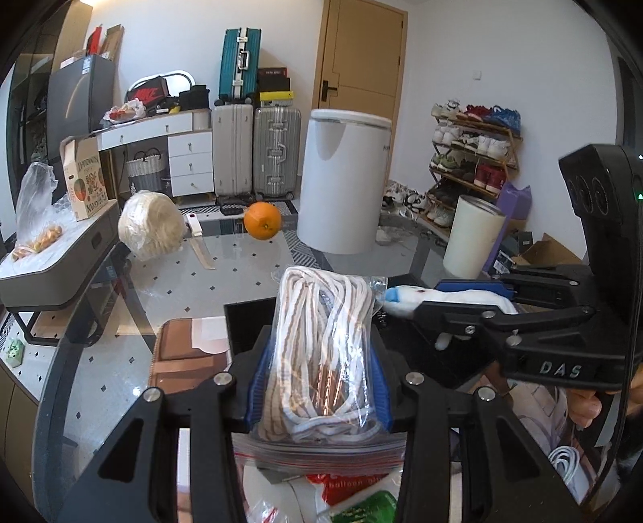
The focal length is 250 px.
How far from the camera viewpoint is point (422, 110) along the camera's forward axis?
72.30 inches

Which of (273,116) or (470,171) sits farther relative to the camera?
(273,116)

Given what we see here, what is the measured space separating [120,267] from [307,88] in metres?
2.23

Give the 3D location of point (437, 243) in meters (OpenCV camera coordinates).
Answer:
(0.249, -0.050, 0.481)

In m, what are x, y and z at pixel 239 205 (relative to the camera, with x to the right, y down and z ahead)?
(-0.607, -0.463, 1.743)

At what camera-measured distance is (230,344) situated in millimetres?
142

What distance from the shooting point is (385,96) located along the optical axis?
2021 mm

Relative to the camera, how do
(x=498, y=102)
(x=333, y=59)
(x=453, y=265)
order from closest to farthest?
(x=453, y=265) → (x=498, y=102) → (x=333, y=59)

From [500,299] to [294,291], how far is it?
123 mm

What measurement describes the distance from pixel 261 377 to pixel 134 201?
38.2 cm

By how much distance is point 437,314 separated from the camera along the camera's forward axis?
0.438 ft

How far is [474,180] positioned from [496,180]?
19.0 cm

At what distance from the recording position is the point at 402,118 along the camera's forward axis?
2134mm

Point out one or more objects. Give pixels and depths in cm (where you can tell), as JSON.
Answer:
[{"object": "shoe rack", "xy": [474, 153], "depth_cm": 121.8}, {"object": "white cable", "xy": [567, 471]}, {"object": "white cup", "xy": [474, 237], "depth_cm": 31.5}, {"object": "white appliance", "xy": [346, 181], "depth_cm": 34.4}]

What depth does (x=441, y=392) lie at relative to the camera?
68 millimetres

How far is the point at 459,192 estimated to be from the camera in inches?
61.63

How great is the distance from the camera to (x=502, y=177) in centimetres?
111.6

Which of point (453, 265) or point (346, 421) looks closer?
point (346, 421)
